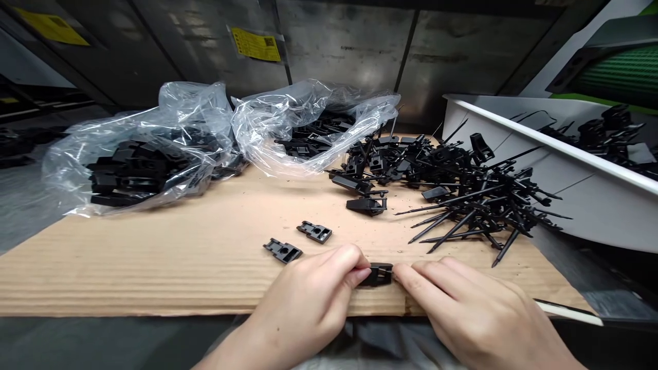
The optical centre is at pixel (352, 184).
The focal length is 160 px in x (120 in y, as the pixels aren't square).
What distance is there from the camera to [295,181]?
262 mm

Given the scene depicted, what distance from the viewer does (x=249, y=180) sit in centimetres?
25.7

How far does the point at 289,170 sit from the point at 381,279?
193 mm

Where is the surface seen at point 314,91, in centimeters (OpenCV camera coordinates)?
(-7.1, -23.4, 30.9)

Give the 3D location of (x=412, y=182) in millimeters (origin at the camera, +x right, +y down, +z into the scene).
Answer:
(98, -5, 265)

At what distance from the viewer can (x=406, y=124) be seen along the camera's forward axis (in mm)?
508

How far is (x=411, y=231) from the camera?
0.656 feet

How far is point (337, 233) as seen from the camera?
0.193m

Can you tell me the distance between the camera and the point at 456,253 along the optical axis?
183mm

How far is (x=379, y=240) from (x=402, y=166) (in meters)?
0.127

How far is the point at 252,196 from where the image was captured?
23.4 cm

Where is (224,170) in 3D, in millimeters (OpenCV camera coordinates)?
(-198, -28, 254)

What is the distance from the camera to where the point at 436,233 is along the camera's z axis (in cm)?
19.9

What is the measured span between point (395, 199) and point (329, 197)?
0.320 ft

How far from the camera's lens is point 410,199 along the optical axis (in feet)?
0.801

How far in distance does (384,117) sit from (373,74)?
14.50 inches

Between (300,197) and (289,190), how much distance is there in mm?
27
